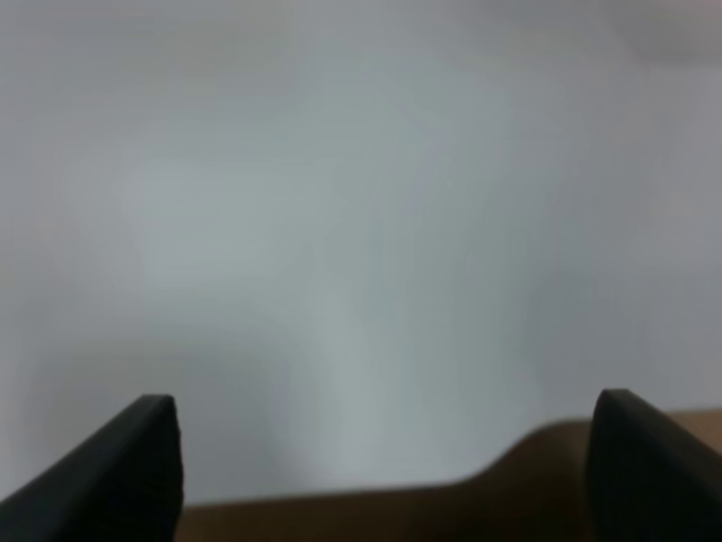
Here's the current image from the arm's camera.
lateral and vertical fingertip move to the brown strip located at <451, 509>: 4cm to the right / 15cm down
